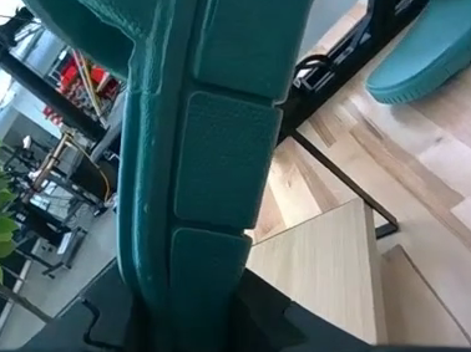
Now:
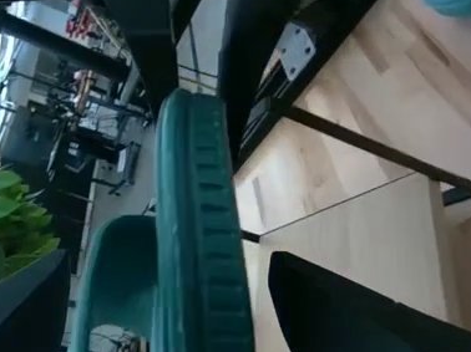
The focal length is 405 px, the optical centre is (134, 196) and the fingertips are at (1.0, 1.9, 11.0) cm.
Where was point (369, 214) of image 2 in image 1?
[312, 237]
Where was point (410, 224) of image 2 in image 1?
[348, 238]
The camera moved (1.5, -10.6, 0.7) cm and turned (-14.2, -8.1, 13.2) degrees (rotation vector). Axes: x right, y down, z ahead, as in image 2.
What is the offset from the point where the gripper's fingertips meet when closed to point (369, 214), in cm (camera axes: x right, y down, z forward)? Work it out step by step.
Same point in image 1: (312, 237)
Lens distortion: small
With the camera's turn undone = (312, 237) rotated by (14.2, 8.1, -13.2) degrees = (383, 83)
Parallax in y = 83 - 214 = -131 px
Pixels from centre = 83 - 196 = -113 px
Depth = (focal length * move down - pixels from centre * move ahead) / parallax = (405 * (-10.6) - (-113) * 0.7) / (-131) = (-4293 - (-79.1)) / (-131) = -4213.9 / (-131) = 32.2 cm
Right of the camera: about 18.9 cm
Down from the camera: about 1.4 cm
From the fingertips = (right, down, depth) - fingertips = (18.9, 1.4, 32.2) - (1.0, 1.9, 11.0) = (17.9, -0.5, 21.2) cm
Between the fingers? no
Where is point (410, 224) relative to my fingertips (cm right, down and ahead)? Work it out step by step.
Same point in image 1: (348, 238)
Lens distortion: small
With the camera's turn undone = (348, 238) rotated by (14.2, 8.1, -13.2) degrees = (426, 74)
Parallax in y = 74 - 224 = -150 px
Pixels from centre = 74 - 196 = -122 px
Depth = (focal length * move down - pixels from centre * move ahead) / parallax = (405 * (-10.6) - (-122) * 0.7) / (-150) = (-4293 - (-85.4)) / (-150) = -4207.6 / (-150) = 28.1 cm
Right of the camera: about 19.4 cm
Down from the camera: about 1.9 cm
From the fingertips = (right, down, depth) - fingertips = (19.4, 1.9, 28.1) - (1.0, 1.9, 11.0) = (18.4, 0.0, 17.1) cm
Between the fingers? no
